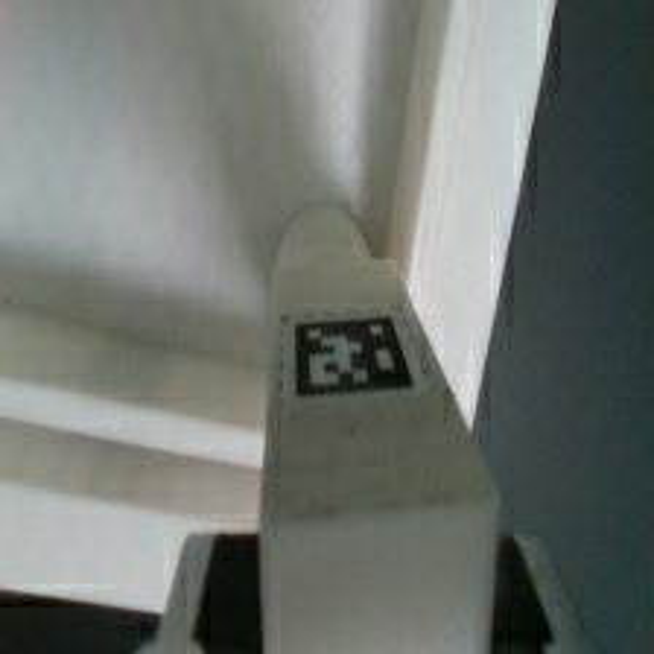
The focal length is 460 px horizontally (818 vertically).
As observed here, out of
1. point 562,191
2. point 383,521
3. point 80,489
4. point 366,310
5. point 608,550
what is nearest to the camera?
point 383,521

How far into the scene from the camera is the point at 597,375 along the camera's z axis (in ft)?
0.589

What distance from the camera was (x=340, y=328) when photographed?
0.288 ft

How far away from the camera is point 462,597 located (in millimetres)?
63

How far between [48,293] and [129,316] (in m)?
0.024

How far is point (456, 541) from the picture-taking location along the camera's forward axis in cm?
6.2

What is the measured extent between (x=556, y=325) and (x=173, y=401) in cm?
13.6

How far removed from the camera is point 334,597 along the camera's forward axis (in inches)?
2.42

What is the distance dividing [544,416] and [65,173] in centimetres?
17.4

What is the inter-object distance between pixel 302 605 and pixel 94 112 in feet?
0.372

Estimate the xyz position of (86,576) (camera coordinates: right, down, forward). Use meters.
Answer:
(-0.074, 0.043, 0.140)

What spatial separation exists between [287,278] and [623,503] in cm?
17.0

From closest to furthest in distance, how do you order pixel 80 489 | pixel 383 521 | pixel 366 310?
pixel 383 521 < pixel 366 310 < pixel 80 489

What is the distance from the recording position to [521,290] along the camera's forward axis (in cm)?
16.7

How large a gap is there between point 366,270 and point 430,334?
1.55 inches

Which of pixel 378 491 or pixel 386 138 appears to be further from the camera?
pixel 386 138

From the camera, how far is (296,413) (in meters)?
0.073

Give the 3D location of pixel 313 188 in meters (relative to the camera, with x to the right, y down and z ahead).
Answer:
(-0.006, -0.024, 0.148)

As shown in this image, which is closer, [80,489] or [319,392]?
[319,392]

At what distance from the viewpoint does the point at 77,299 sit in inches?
5.76

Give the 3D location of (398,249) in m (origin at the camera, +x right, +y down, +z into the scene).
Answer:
(0.020, -0.012, 0.138)

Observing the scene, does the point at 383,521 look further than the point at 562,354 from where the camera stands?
No

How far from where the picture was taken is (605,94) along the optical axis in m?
0.156
